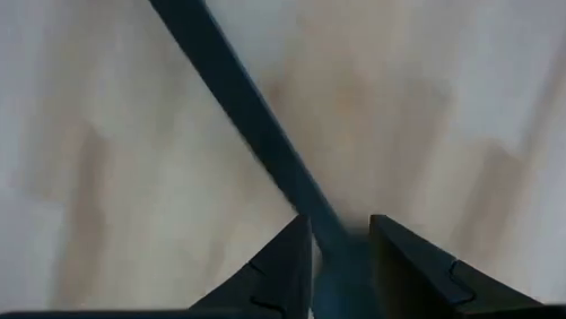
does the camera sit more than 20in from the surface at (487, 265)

No

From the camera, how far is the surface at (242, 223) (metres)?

Depth: 0.199m.

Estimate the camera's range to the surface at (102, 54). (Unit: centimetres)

Estimated at 18.6cm.

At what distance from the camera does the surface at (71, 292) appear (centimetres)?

20.8cm or so.

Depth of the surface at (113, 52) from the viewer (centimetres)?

It's 18.5cm away.

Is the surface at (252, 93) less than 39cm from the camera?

Yes

